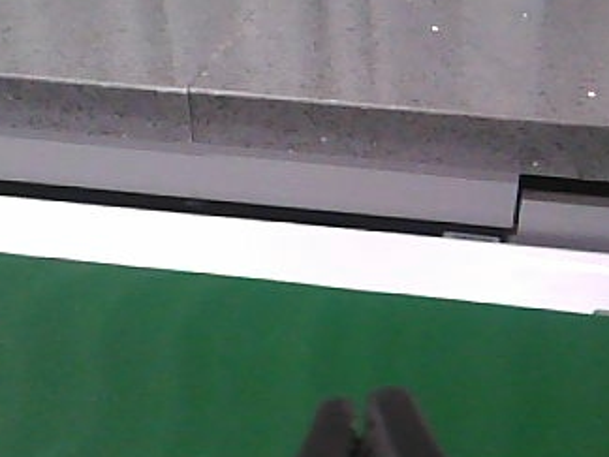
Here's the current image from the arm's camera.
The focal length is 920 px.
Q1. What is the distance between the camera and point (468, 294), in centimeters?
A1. 56.2 cm

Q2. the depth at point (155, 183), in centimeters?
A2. 65.0 cm

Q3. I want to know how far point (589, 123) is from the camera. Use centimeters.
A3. 55.5 cm

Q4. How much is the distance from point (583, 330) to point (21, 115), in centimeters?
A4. 40.4 cm

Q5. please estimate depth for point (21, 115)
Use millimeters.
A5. 636 mm

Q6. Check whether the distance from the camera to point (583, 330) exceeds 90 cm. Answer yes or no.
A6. no

